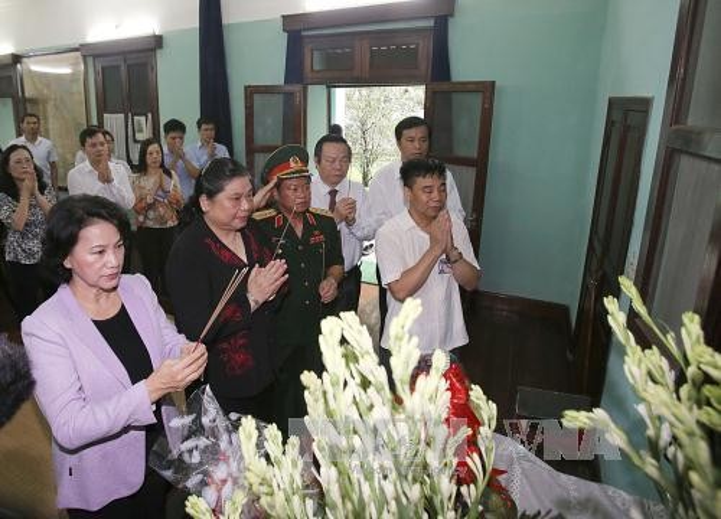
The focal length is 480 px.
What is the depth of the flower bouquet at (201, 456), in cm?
97.5
